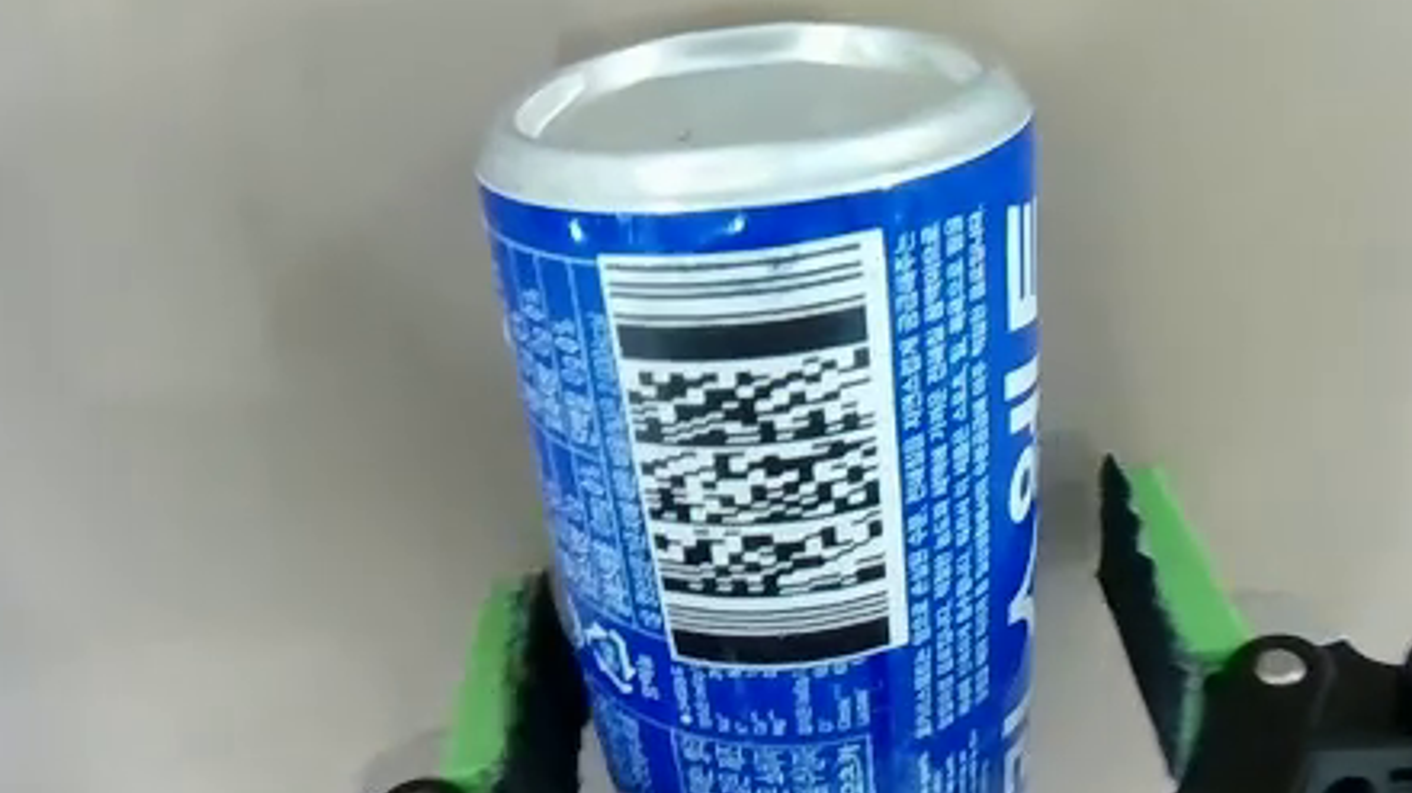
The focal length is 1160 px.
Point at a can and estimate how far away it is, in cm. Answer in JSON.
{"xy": [765, 226], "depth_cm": 8.8}
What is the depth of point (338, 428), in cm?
14.8
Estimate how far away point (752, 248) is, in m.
0.09
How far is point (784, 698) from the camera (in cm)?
10.4
